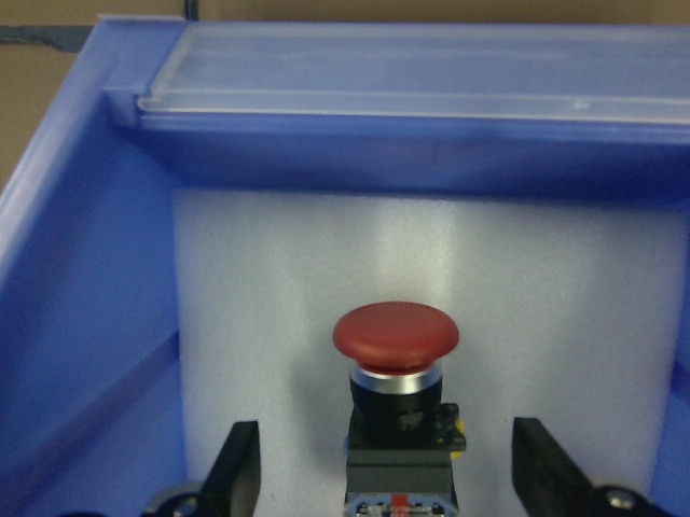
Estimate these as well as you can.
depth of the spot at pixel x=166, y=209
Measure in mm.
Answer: 167 mm
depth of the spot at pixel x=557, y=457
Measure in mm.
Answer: 124 mm
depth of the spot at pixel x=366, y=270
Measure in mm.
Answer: 176 mm
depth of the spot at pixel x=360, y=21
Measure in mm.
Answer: 183 mm
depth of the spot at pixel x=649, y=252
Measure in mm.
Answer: 165 mm
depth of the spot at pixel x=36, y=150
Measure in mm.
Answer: 118 mm
